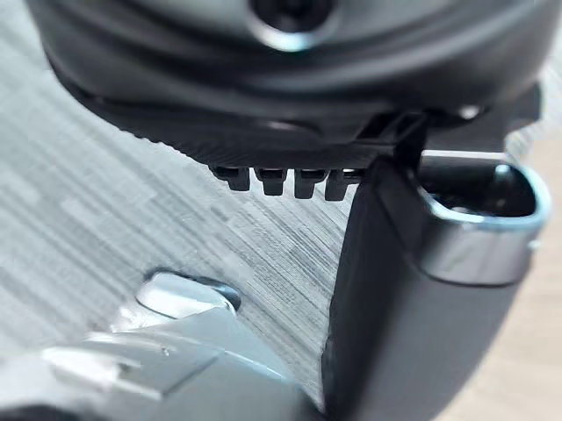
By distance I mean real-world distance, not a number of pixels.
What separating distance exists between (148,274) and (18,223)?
0.248 m

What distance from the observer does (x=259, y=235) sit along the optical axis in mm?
622

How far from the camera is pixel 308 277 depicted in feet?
2.105

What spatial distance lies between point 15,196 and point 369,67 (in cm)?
69.9

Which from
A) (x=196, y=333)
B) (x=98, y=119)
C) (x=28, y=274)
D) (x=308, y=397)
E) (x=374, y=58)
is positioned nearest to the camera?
(x=374, y=58)

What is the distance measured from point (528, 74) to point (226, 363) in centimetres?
12.2

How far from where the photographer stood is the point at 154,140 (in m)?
0.062

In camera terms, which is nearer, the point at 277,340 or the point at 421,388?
the point at 421,388

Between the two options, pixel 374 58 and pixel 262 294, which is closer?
pixel 374 58

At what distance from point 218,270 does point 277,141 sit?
1.849ft

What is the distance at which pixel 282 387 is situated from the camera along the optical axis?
0.090m

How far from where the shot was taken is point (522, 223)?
4.1cm

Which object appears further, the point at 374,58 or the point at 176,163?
the point at 176,163

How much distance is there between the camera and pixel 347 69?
0.042 metres

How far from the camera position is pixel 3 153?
49.2 centimetres

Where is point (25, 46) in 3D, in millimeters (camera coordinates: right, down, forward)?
(-562, -375, 528)

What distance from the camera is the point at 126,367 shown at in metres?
0.094

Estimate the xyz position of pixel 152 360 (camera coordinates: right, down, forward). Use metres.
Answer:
(-0.054, 0.053, 0.101)

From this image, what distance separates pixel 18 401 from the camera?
0.108 m

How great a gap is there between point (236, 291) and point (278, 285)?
98 millimetres

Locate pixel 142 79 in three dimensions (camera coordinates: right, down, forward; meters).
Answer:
(-0.026, -0.025, 0.046)

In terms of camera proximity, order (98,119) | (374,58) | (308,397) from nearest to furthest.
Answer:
(374,58) < (308,397) < (98,119)

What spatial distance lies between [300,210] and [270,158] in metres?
0.596
